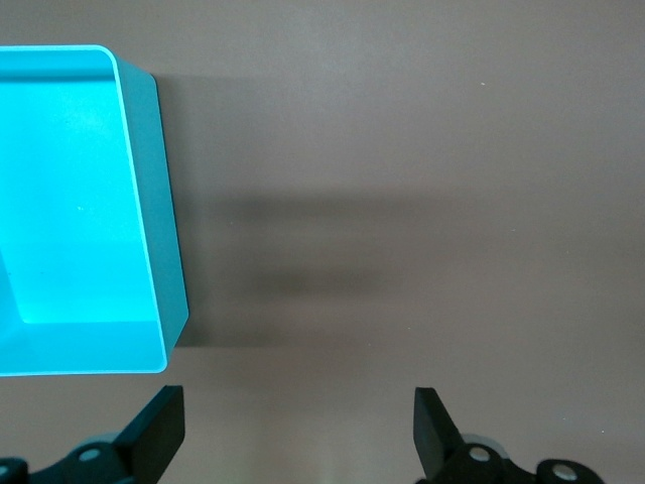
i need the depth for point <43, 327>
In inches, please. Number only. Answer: 20.1
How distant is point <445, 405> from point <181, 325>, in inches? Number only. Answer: 15.1
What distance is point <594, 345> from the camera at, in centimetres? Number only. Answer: 53.1
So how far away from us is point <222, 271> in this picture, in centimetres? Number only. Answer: 49.5
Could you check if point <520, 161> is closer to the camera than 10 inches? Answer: No
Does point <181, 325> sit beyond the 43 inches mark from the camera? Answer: No
